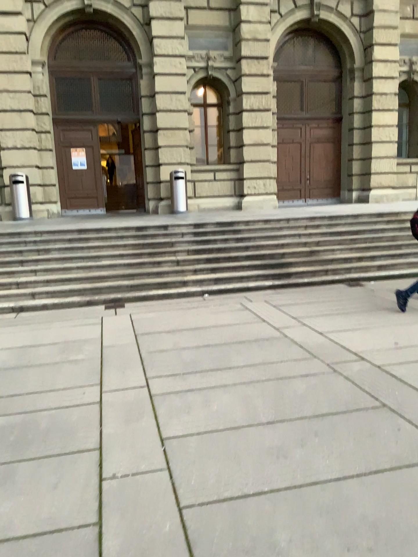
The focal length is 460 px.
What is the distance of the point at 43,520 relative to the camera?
2.31 meters

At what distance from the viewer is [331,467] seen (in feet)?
8.69

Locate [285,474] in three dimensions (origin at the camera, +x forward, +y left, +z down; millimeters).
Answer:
(2605, -435, 1139)

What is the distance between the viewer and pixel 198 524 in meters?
2.23

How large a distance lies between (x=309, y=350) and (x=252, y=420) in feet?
5.18

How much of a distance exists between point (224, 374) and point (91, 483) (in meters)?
1.73

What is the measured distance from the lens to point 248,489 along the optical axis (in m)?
2.48

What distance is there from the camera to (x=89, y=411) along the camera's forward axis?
3492 millimetres

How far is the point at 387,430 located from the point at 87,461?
1.93m

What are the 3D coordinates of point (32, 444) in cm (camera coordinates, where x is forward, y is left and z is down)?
(306, 116, 114)

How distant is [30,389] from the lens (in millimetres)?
3971

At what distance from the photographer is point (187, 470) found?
8.80ft

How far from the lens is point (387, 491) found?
7.96 ft

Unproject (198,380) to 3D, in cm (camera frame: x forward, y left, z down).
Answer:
(398, 9, 94)

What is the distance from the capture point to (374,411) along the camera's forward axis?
10.9ft
